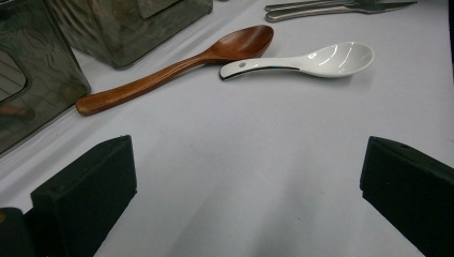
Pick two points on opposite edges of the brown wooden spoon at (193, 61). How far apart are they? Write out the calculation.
Physical size ≈ 17.6 cm
Edges: (76, 103), (273, 34)
Apparent size = √((273 − 76)² + (103 − 34)²) = 209 px
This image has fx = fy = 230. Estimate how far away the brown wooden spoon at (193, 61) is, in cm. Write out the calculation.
Depth = focal length × physical size / apparent size = 230 × 17.6 / 209 = 19.4 cm
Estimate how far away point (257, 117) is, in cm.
17.8
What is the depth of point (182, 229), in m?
0.125
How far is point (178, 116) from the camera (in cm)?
17.5
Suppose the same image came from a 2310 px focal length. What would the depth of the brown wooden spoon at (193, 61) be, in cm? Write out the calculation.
Depth = focal length × physical size / apparent size = 2310 × 17.6 / 209 = 194.5 cm
